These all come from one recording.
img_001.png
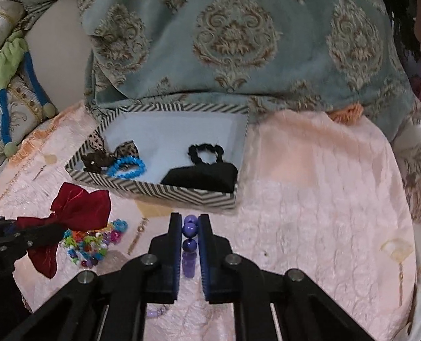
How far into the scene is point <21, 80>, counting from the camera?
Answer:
57.8 centimeters
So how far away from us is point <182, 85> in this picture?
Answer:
45.6 centimeters
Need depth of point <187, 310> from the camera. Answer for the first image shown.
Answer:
17.8 centimeters
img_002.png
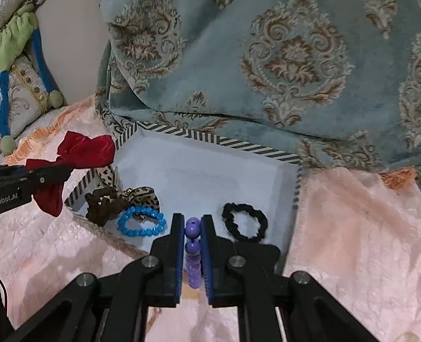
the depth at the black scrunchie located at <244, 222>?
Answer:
28.8 centimeters
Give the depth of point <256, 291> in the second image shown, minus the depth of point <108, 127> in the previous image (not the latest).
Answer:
-37.5 centimeters
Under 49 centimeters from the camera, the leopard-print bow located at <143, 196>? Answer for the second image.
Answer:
Yes
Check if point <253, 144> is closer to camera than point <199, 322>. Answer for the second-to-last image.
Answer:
No
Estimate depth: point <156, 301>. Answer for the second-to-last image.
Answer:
6.8 centimeters
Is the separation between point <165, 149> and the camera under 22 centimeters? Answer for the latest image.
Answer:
No
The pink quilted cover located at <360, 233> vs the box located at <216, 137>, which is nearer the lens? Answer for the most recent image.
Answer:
The pink quilted cover
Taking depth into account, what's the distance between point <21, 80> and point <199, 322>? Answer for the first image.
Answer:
112.8 centimeters
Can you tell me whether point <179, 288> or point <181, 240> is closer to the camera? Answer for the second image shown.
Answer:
Point <179, 288>
